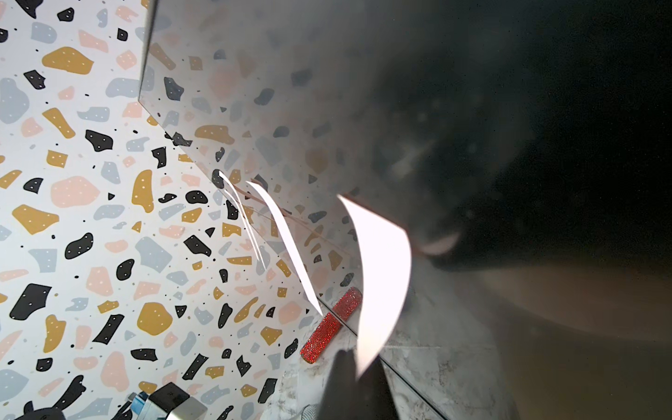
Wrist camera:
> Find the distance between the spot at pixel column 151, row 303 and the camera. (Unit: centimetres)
Its depth is about 66.5 cm.
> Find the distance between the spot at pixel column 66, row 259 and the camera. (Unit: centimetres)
Its depth is about 58.8 cm.
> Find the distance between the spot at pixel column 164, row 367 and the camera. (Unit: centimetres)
Its depth is about 69.2 cm.
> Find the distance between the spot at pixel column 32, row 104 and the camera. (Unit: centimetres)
Its depth is about 53.7 cm.
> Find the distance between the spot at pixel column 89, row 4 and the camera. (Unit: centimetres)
Its depth is about 55.1 cm.
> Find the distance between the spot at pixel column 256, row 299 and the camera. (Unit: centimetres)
Its depth is about 78.0 cm.
